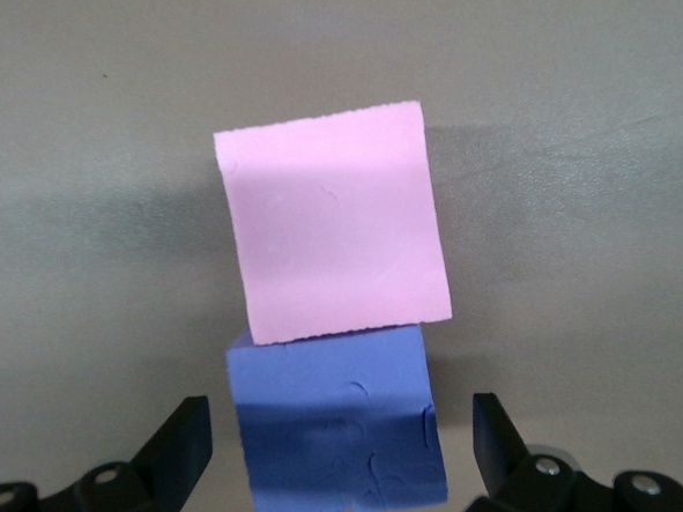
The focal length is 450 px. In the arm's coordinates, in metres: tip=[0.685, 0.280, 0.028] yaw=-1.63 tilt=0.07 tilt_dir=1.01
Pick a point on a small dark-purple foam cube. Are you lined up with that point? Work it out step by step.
Small dark-purple foam cube: pixel (335, 428)
Where the gripper would land: (343, 400)
Error right in the picture ≈ 0.002 m
Error up in the picture ≈ 0.008 m (measured parallel to the ground, though from here the point appears below the landing spot)
Picture right, in the arm's axes = (cos(yaw), sin(yaw)) = (cos(-1.63), sin(-1.63)) = (-0.059, -0.998)
Picture up, in the arm's axes = (-sin(yaw), cos(yaw)) = (0.998, -0.059)
Move = error right × picture right + error up × picture up = 0.002 × (-0.059, -0.998) + 0.008 × (0.998, -0.059) = (0.008, -0.002) m
New position = tip + move = (0.685, 0.280) + (0.008, -0.002) = (0.693, 0.278) m
Distance to move = √(0.008² + (-0.002)²) = 0.008 m
Lined up (within 0.02 m)? 0.008 < 0.02, so yes
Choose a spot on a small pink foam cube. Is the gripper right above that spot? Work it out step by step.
Small pink foam cube: pixel (331, 222)
Where the gripper would land: (343, 400)
Error right in the picture ≈ 0.002 m
Error up in the picture ≈ 0.067 m
Picture right, in the arm's axes = (cos(yaw), sin(yaw)) = (cos(-1.63), sin(-1.63)) = (-0.059, -0.998)
Picture up, in the arm's axes = (-sin(yaw), cos(yaw)) = (0.998, -0.059)
Move = error right × picture right + error up × picture up = 0.002 × (-0.059, -0.998) + 0.067 × (0.998, -0.059) = (0.067, -0.006) m
New position = tip + move = (0.685, 0.280) + (0.067, -0.006) = (0.752, 0.274) m
Distance to move = √(0.067² + (-0.006)²) = 0.067 m
Lined up (within 0.02 m)? 0.067 ≥ 0.02, so no
